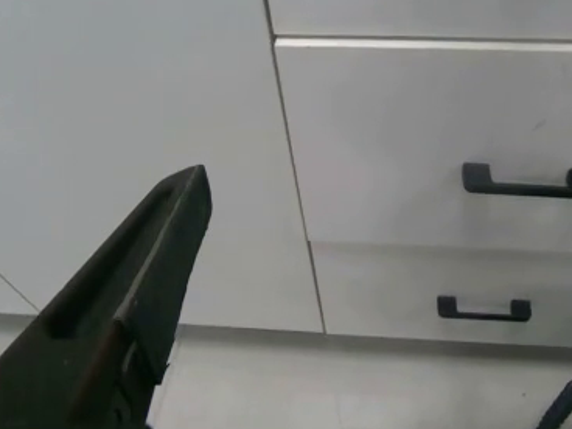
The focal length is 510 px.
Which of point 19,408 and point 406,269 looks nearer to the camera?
point 19,408

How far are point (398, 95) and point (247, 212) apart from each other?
0.616 ft

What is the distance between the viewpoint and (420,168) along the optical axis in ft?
1.273

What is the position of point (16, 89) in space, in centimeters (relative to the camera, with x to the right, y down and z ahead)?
(-19.0, -8.9, 38.5)

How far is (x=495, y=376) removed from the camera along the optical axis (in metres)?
0.696

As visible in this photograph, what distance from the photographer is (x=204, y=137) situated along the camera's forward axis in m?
0.397

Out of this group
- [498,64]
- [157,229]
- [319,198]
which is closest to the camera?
[157,229]

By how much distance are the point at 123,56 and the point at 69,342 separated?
29.9 cm

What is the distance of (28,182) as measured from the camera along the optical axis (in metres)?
0.476

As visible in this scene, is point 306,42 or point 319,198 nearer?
point 306,42

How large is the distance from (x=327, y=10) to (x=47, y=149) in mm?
265

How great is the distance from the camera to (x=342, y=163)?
15.62 inches

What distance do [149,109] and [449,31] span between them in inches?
8.62

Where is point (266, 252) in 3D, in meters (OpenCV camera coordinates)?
(-0.018, 0.038, 0.516)

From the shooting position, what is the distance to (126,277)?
0.097 meters

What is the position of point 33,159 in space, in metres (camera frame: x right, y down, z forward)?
(-0.206, -0.046, 0.448)

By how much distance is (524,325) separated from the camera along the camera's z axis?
56.9 cm

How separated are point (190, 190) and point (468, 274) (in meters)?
0.436

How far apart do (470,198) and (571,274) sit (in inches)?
6.48

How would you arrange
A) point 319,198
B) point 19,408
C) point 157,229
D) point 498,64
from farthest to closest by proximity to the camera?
point 319,198
point 498,64
point 157,229
point 19,408

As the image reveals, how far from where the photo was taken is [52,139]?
1.394ft

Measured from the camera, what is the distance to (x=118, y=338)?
0.087m

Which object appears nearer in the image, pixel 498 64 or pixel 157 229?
pixel 157 229
